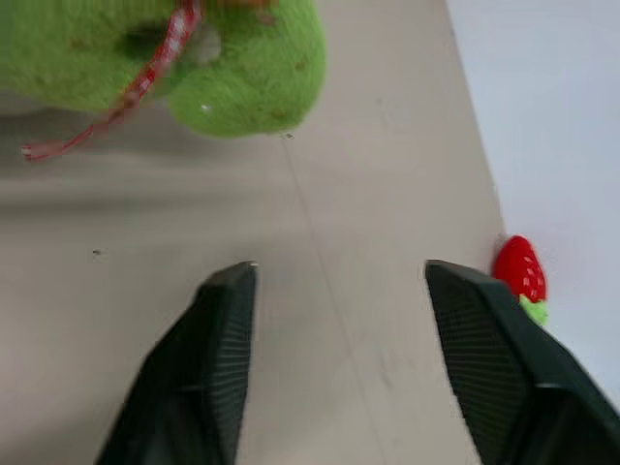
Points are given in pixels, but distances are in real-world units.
The distance separating the spot at (208, 114) and the spot at (572, 363) is roughly 113 millimeters.
The camera's distance to the spot at (520, 197) comes out to 525 millimeters.
Between the spot at (238, 381) and the spot at (540, 272), the nearer to the camera turns out to be the spot at (238, 381).
The range from the camera to the spot at (210, 102) is 118 millimeters.
As for the spot at (456, 50) and the spot at (572, 363), the farther away is the spot at (456, 50).
The 3D distance between the spot at (238, 381) and the spot at (456, 50) comes to 567 millimeters.
The camera is separated from the spot at (208, 114) by 123 millimeters.
